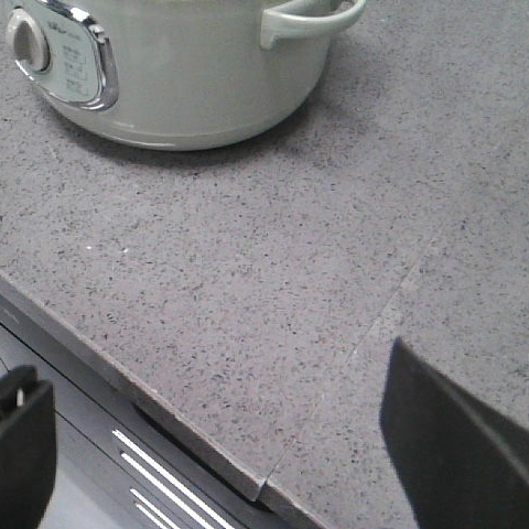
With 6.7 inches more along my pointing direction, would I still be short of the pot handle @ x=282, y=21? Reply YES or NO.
YES
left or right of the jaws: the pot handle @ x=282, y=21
right
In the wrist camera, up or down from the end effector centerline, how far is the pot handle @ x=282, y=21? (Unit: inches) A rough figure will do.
3 up
